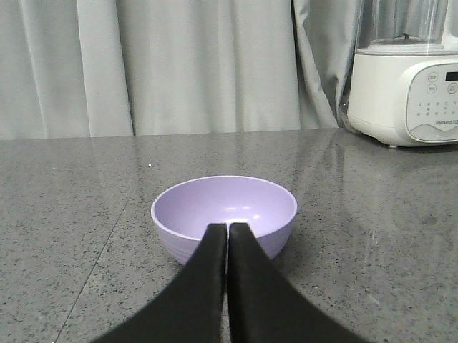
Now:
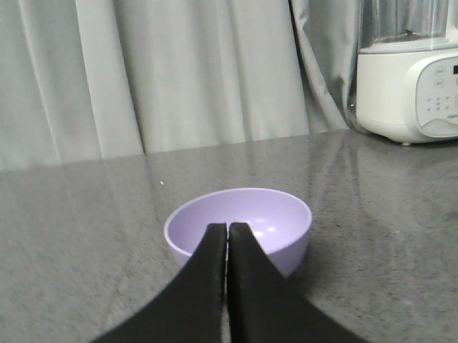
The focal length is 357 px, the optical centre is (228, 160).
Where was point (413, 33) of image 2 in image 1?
[410, 37]
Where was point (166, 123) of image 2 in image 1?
[158, 106]
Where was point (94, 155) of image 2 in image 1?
[82, 133]
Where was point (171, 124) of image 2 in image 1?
[163, 107]
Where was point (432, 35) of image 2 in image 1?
[428, 40]
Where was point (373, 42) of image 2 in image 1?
[371, 43]
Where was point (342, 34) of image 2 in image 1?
[341, 33]
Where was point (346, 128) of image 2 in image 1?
[336, 127]
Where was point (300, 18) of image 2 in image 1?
[301, 12]
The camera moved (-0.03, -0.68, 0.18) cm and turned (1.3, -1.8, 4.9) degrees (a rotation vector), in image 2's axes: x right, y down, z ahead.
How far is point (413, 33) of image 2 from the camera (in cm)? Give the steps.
Same point in image 1: (410, 37)
Lens distortion: small
Without the rotation = (410, 37) rotated by (-1.3, 1.8, -4.9) degrees = (412, 28)
Parallax in y = 28 − 33 = -5 px, too small to triangulate
Depth ≈ 65.6 cm
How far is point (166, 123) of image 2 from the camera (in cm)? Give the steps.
Same point in image 1: (158, 106)
Lens distortion: small
Without the rotation = (158, 106) rotated by (-1.3, 1.8, -4.9) degrees = (166, 120)
Parallax in y = 120 − 123 = -3 px, too small to triangulate
Depth ≈ 81.0 cm
